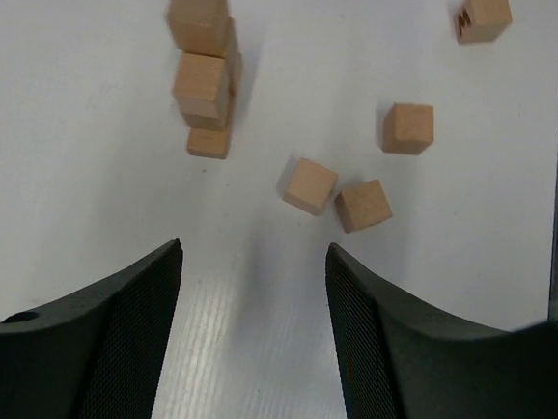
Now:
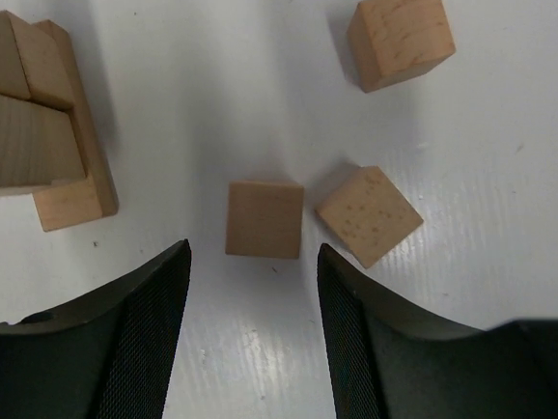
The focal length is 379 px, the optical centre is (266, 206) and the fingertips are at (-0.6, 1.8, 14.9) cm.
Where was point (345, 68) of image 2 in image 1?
[377, 137]
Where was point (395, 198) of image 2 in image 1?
[382, 198]
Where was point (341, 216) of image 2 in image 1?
[351, 196]
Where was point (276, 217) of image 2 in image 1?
[318, 183]
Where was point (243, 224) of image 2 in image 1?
[300, 179]
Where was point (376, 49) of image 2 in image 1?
[396, 126]
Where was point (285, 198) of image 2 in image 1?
[326, 175]
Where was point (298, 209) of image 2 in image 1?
[331, 183]
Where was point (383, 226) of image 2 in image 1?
[371, 209]
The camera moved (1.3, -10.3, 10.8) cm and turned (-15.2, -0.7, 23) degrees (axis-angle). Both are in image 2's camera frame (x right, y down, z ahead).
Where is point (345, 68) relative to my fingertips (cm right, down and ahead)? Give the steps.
Match in image 1: (377, 137)
Lens distortion: small
With the camera's turn undone = (377, 137) rotated by (15.2, 0.7, -23) degrees = (333, -18)
Shift in y = -18 - 68 = -86 px
Pixels from centre = -18 - 206 = -224 px
Depth = (focal length * move down - pixels from centre * move ahead) / shift = (379 * (-10.3) - (-224) * 10.8) / (-86) = (-3903.7 - (-2419.2)) / (-86) = -1484.5 / (-86) = 17.3 cm
Right of the camera = (x - centre x) * depth / focal length = (345 - 266) * 17.3 / 379 = 3.6 cm
Down from the camera = (y - centre y) * depth / focal length = (68 - 206) * 17.3 / 379 = -6.3 cm
From the fingertips = (right, down, depth) - fingertips = (3.6, -6.3, 17.3) - (-0.6, 1.8, 14.9) = (4.2, -8.1, 2.4) cm
Between the fingers? no
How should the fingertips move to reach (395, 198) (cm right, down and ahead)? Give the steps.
Match in image 1: (382, 198)
Lens distortion: small
With the camera's turn undone = (382, 198) rotated by (15.2, 0.7, -23) degrees = (360, 47)
Shift in y = 47 - 198 = -151 px
Pixels from centre = 47 - 206 = -159 px
Depth = (focal length * move down - pixels from centre * move ahead) / shift = (379 * (-10.3) - (-159) * 10.8) / (-151) = (-3903.7 - (-1717.2)) / (-151) = -2186.5 / (-151) = 14.5 cm
Right of the camera = (x - centre x) * depth / focal length = (395 - 266) * 14.5 / 379 = 4.9 cm
Down from the camera = (y - centre y) * depth / focal length = (198 - 206) * 14.5 / 379 = -0.3 cm
From the fingertips = (right, down, depth) - fingertips = (4.9, -0.3, 14.5) - (-0.6, 1.8, 14.9) = (5.5, -2.1, -0.4) cm
Between the fingers? no
